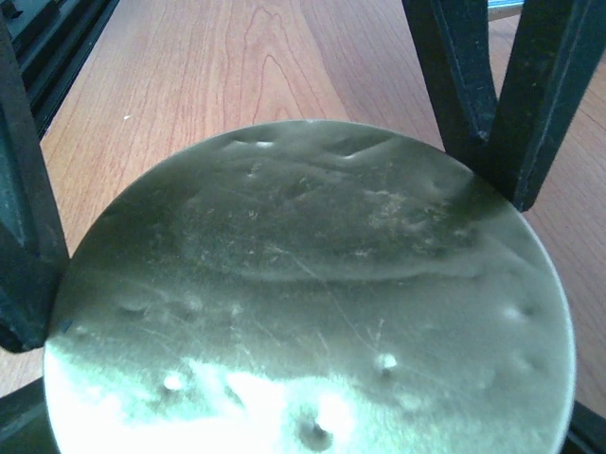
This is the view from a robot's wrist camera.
* **excess range of point x=57, y=151 relative to point x=569, y=226 (centimetres):** 3.3
* **point x=439, y=203 range from camera (centimetres):** 6.8
* **distance from camera to point x=211, y=211 (centimetres):** 6.8
* **point x=300, y=144 depth value (centimetres):** 7.9
